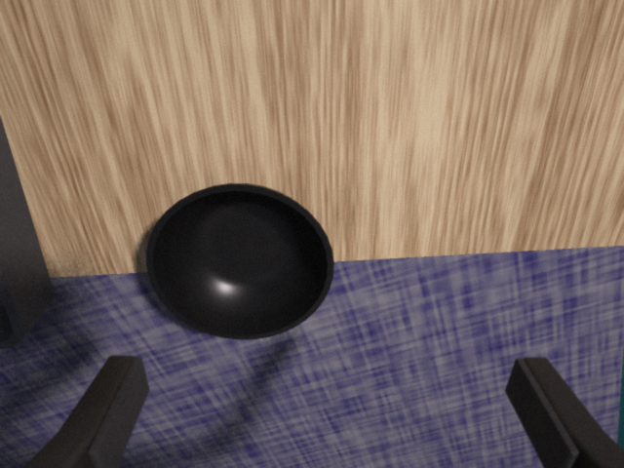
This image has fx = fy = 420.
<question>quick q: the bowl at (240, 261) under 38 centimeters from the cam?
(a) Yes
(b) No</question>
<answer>(a)</answer>
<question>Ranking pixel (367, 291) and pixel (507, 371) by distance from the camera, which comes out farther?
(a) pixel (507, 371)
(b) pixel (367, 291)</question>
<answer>(a)</answer>
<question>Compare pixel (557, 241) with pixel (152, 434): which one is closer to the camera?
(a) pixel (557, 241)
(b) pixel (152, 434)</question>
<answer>(a)</answer>
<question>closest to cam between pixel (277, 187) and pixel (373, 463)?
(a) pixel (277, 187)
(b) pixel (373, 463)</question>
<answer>(a)</answer>
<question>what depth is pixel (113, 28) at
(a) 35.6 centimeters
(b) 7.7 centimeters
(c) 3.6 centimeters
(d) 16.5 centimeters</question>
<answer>(d)</answer>
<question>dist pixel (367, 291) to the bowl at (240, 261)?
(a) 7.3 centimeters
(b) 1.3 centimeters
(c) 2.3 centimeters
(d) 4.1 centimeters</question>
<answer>(a)</answer>
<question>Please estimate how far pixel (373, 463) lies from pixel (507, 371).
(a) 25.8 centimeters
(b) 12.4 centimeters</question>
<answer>(b)</answer>
